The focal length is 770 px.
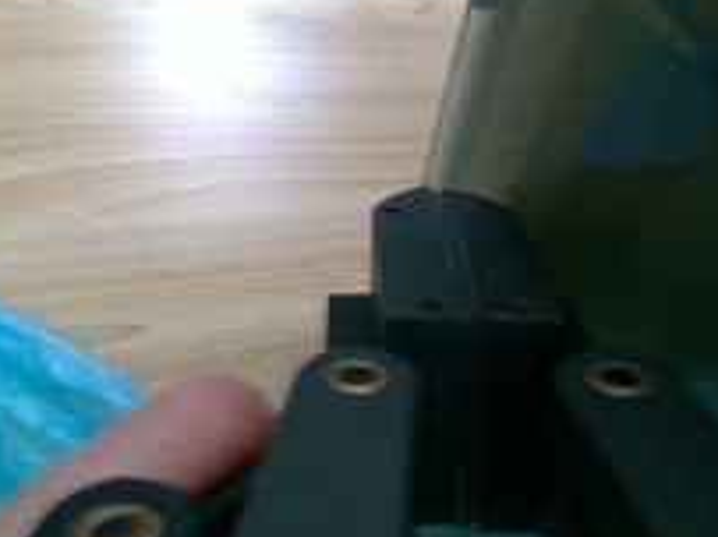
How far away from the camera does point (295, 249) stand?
26.4cm

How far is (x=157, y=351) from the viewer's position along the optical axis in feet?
0.751

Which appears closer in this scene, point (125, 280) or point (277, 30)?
point (125, 280)

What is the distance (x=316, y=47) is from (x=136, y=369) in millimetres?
177

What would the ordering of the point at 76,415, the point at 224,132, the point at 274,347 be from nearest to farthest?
1. the point at 76,415
2. the point at 274,347
3. the point at 224,132

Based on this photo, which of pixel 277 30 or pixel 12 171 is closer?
pixel 12 171

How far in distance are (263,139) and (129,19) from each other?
89 mm

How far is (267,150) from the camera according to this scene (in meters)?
0.290

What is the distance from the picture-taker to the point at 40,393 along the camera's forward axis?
7.92 inches

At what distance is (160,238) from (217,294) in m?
0.029

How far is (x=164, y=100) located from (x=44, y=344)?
4.78 inches

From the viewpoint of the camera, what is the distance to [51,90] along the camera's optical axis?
286 millimetres

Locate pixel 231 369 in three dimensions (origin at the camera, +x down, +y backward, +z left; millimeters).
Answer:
(29, -230, 38)

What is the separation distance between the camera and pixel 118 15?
1.059 ft

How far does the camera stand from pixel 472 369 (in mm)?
81

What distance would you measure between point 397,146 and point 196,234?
9.4 cm

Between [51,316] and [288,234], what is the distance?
8.1 centimetres

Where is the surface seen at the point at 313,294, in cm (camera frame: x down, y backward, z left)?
(0.8, -25.3, 1.5)

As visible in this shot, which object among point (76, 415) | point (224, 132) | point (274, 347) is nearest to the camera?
point (76, 415)

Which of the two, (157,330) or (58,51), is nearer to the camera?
(157,330)

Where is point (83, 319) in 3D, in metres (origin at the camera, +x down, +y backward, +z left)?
(0.015, -0.230, 0.082)

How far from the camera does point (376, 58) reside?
343mm

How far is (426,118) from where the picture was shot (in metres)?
0.322
